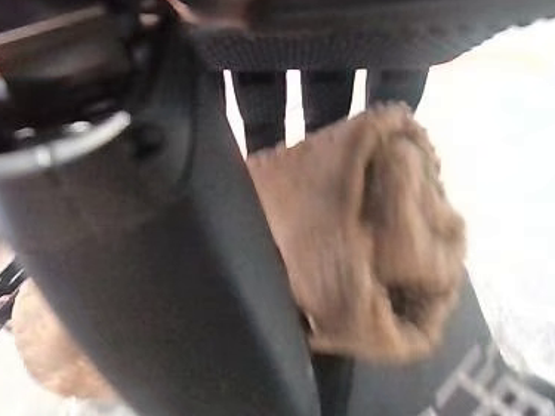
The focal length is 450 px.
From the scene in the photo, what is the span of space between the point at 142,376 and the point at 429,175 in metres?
0.071

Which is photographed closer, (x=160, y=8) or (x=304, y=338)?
(x=160, y=8)

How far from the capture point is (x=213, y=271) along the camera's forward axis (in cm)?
7.3

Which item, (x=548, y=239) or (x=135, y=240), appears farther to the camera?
(x=548, y=239)

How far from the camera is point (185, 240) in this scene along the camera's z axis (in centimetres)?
6.7

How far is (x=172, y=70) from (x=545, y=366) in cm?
55.1

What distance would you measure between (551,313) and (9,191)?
0.587 m

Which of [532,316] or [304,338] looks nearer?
[304,338]

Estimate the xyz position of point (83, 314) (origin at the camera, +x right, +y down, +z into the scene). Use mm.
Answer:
(-30, 16, 70)

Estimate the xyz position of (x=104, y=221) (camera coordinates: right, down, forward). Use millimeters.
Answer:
(-23, 2, 61)

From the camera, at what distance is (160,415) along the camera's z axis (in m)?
0.086

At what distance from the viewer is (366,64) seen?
71 millimetres

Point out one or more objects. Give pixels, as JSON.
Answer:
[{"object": "cloth", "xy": [375, 237]}]

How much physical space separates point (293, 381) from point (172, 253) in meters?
0.045

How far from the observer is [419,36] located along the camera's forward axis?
0.061m

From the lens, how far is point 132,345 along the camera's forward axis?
7.4 centimetres

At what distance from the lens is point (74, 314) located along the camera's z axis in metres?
0.071

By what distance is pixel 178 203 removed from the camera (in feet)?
0.208
